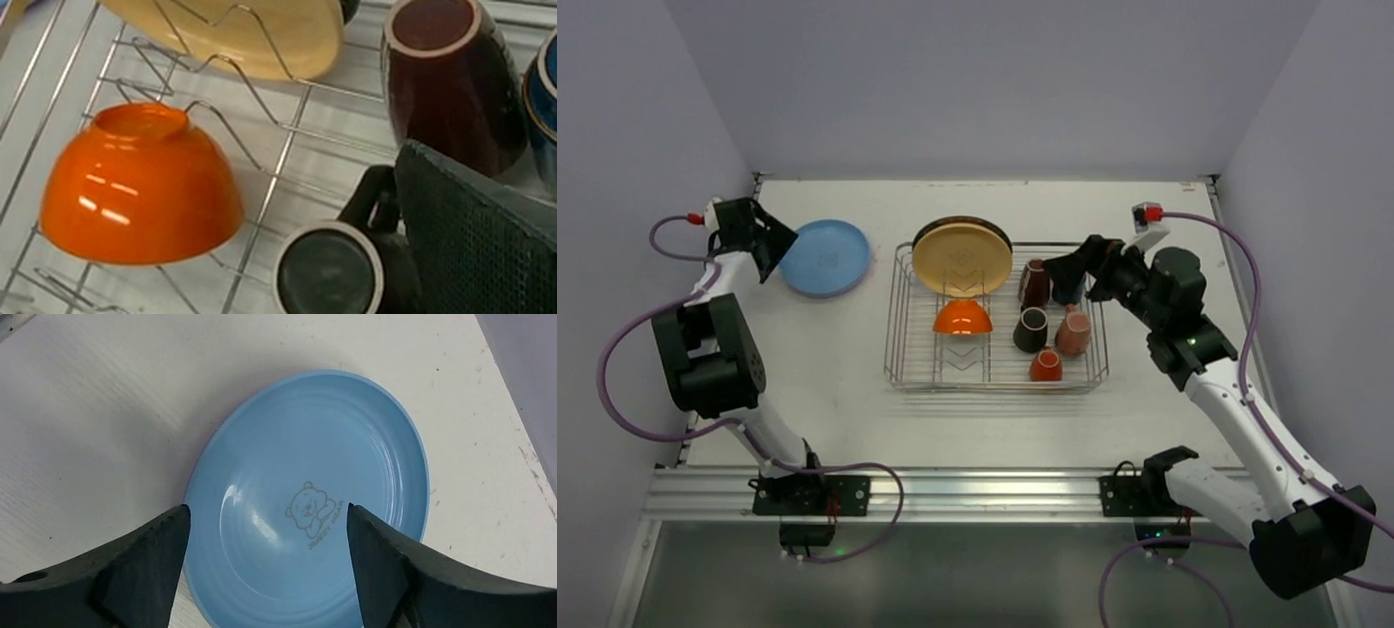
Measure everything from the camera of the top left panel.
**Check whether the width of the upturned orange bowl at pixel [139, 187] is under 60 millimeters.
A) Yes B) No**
B

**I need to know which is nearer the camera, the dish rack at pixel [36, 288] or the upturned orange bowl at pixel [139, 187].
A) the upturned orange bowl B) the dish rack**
A

